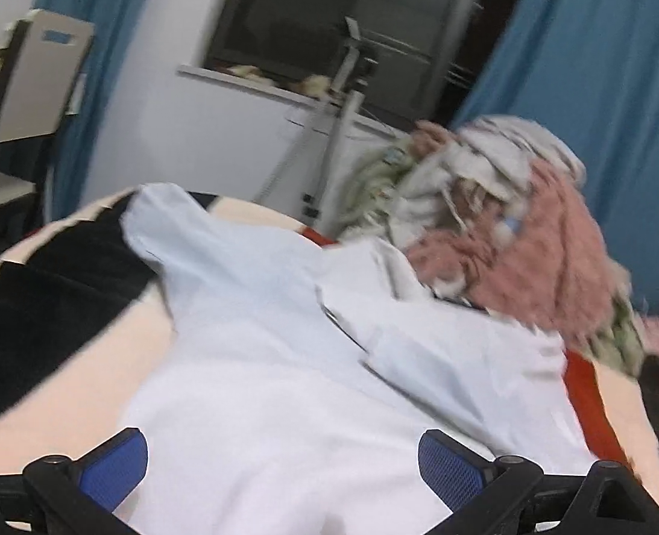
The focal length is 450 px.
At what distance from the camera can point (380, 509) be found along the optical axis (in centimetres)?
23.3

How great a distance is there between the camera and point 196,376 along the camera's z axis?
28.1cm

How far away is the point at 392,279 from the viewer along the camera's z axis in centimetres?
53.1

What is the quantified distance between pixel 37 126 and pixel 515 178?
129.8 centimetres

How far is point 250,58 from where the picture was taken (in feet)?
5.255

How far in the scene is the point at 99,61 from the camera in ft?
4.641

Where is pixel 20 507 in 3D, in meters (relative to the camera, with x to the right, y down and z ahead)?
(-0.066, 0.050, 0.069)

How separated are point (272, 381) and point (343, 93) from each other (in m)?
1.167

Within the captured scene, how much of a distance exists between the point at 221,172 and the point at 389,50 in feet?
2.650

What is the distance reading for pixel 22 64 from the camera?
801 millimetres

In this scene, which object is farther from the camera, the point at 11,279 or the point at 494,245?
the point at 494,245

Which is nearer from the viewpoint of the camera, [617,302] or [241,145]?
[617,302]

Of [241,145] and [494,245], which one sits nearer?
[494,245]

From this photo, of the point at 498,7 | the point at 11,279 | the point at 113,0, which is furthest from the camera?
the point at 498,7

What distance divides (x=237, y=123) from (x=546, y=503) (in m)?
1.675

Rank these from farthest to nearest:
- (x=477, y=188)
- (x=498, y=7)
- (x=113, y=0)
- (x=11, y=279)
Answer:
(x=498, y=7), (x=113, y=0), (x=477, y=188), (x=11, y=279)

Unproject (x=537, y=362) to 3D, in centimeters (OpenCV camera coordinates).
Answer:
(26.3, 11.0, 51.1)

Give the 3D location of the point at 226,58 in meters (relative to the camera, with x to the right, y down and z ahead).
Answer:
(-0.379, -0.831, 1.597)

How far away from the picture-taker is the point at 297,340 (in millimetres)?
371

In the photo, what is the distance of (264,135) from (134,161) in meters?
0.524

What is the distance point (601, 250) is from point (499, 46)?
0.789 metres

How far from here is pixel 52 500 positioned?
0.065 metres

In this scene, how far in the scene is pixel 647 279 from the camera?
1.661 metres
